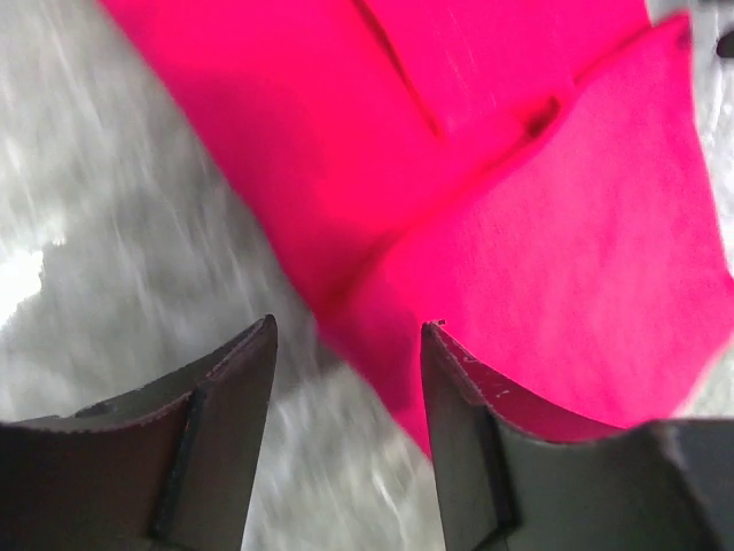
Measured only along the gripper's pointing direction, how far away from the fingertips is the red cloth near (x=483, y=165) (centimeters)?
6.3
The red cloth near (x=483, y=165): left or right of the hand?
right
